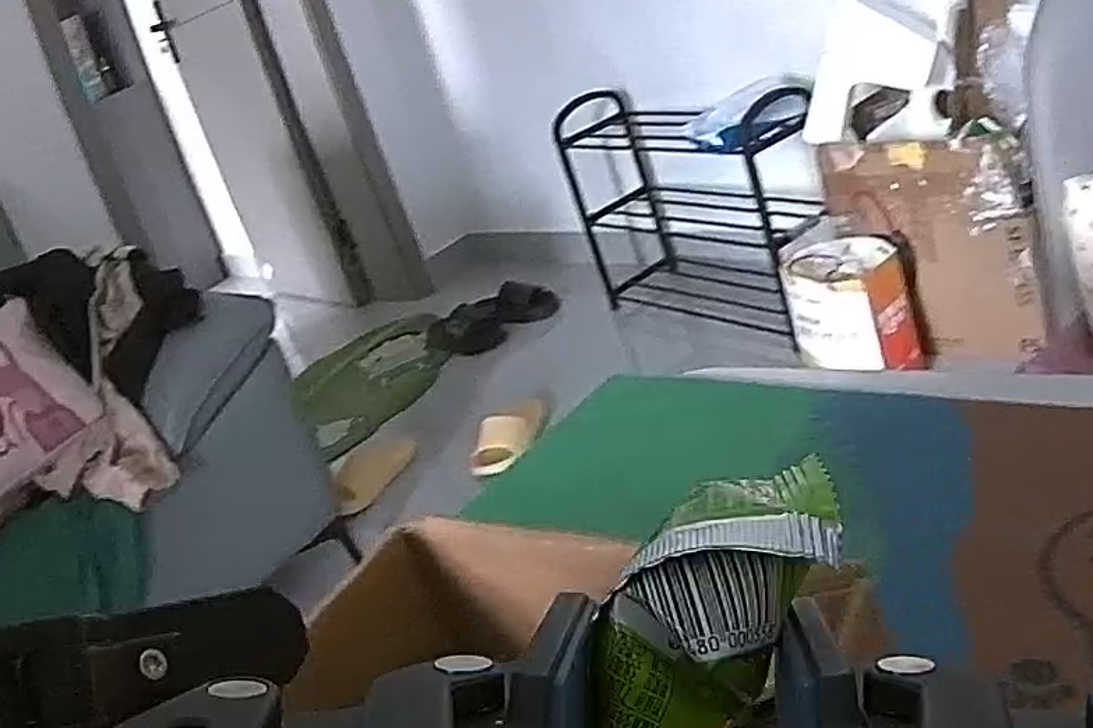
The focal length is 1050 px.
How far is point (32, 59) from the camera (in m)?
2.04
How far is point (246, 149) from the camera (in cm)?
313.5
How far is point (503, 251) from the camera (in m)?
3.03
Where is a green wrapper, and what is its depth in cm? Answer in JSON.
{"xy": [698, 610], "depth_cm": 12.6}
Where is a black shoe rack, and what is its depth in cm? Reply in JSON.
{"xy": [698, 207], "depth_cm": 254.3}
